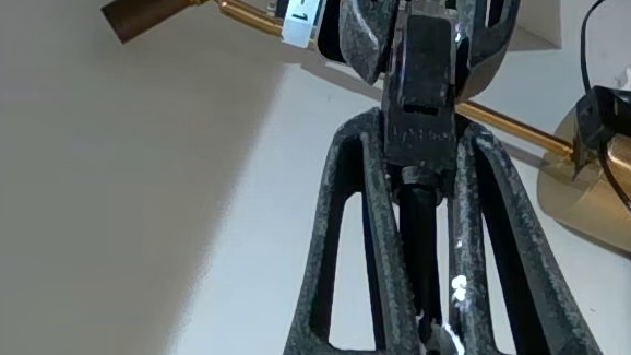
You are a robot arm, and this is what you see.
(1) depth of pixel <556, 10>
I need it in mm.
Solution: approx. 816 millimeters
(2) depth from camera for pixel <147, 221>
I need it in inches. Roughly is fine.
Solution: approx. 22 inches
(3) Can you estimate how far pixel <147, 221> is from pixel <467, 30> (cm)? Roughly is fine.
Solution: approx. 46 centimeters
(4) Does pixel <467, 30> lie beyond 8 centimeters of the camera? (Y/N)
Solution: Y
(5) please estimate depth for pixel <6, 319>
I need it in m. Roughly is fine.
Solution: approx. 0.48 meters
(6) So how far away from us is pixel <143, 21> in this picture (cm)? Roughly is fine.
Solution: approx. 60 centimeters
